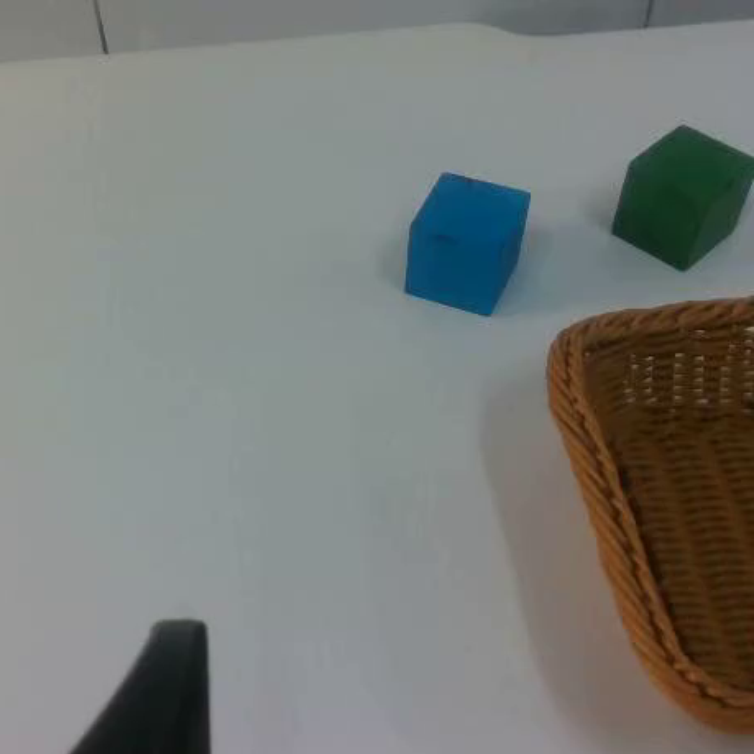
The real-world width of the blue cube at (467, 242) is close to 6.2 centimetres.
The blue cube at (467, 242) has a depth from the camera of 51.7 centimetres.
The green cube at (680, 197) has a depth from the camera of 53.0 centimetres.
